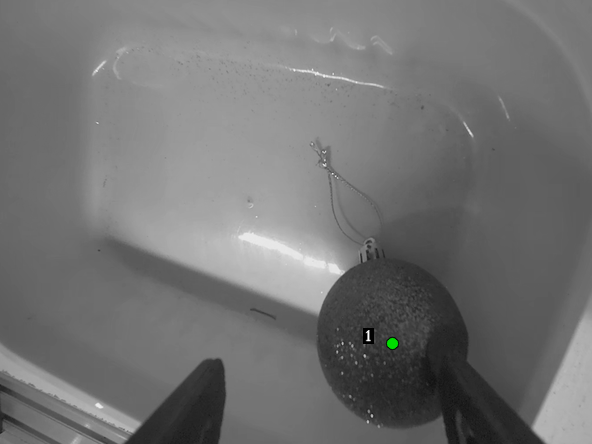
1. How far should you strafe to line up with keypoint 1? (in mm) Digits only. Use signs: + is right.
22
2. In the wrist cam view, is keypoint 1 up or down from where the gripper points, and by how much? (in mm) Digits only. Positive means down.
-10
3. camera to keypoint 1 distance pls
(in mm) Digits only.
93
